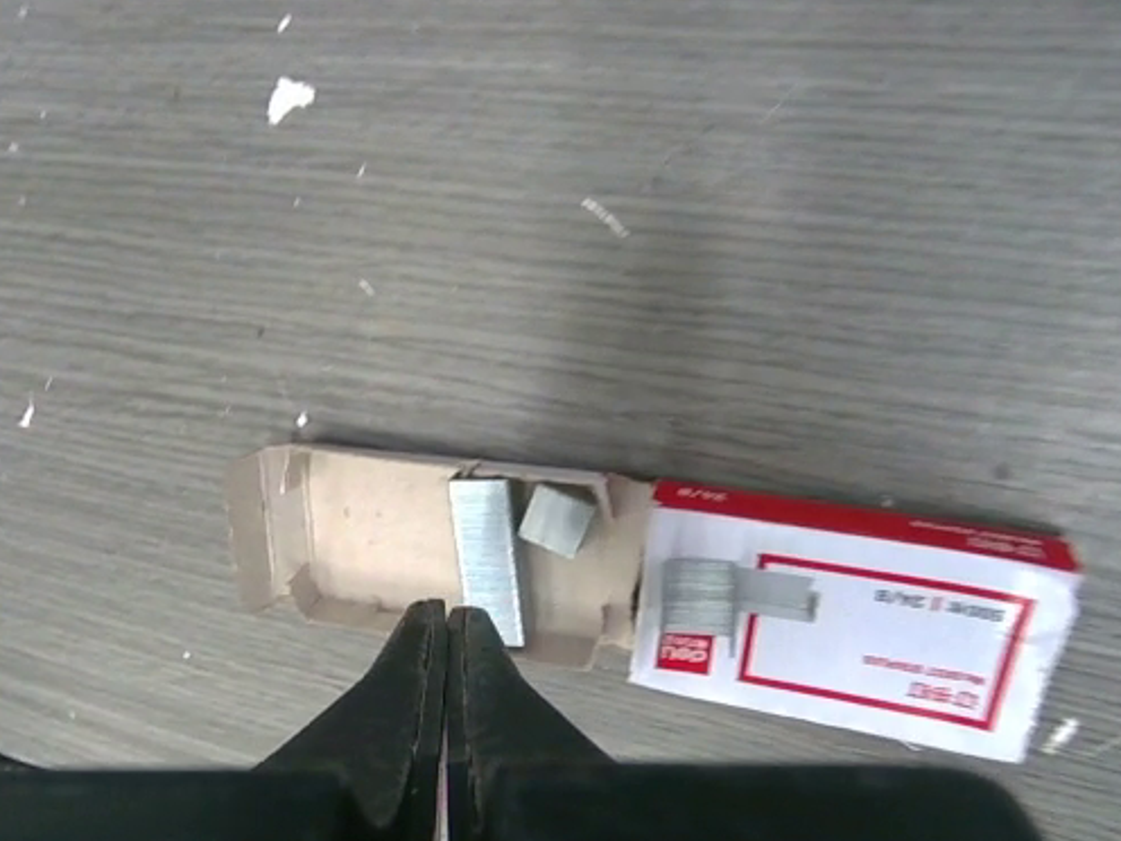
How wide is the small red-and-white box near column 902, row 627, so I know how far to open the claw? roughly 4.0 cm
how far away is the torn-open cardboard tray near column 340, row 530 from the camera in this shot roughly 19.8 cm
